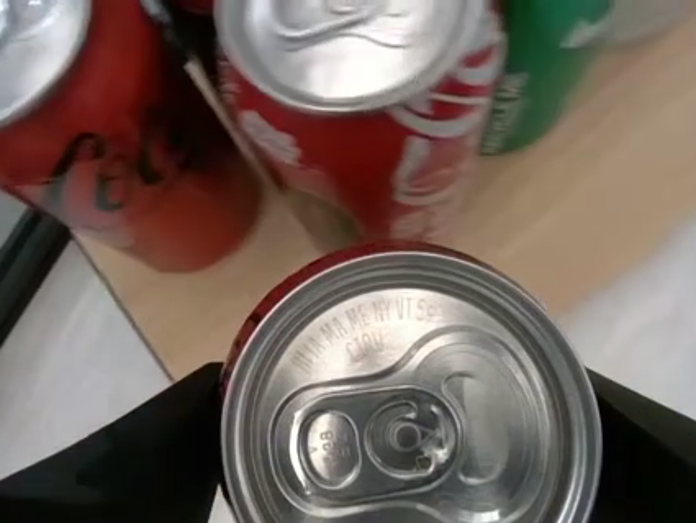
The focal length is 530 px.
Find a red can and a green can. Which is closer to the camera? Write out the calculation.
Red can: at (356, 82), depth ≈ 10.3 cm
Green can: at (557, 27), depth ≈ 14.0 cm
Compare the depths: 10.3 < 14.0
Closer: red can
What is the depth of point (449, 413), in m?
0.073
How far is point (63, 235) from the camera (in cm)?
28.6
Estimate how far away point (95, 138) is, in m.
0.125
